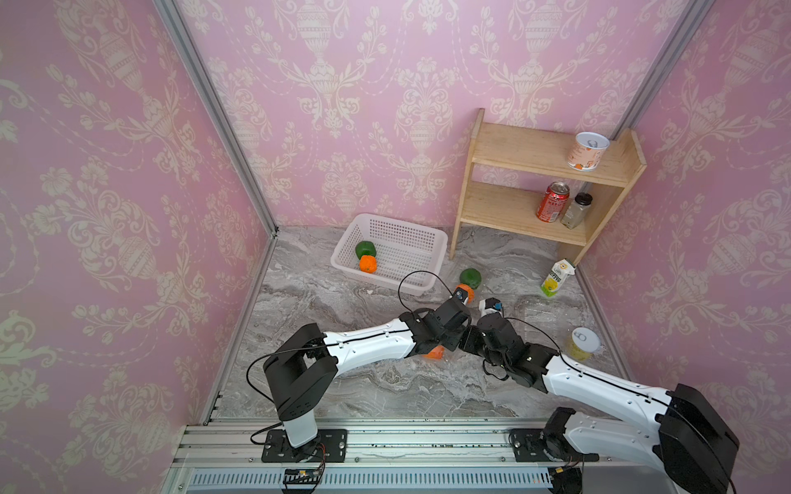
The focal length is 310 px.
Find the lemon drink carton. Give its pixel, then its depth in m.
(553, 281), 0.974 m
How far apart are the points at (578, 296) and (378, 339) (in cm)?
80.1
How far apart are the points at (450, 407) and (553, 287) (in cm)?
49.9
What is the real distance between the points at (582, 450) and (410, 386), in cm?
41.2
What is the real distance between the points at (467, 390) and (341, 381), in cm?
35.2
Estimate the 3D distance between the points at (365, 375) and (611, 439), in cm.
57.6
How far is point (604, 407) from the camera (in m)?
0.50
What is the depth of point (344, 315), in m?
0.98
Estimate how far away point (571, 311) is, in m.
0.99
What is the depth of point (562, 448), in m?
0.65
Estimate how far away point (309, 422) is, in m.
0.59
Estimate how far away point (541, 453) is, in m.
0.74
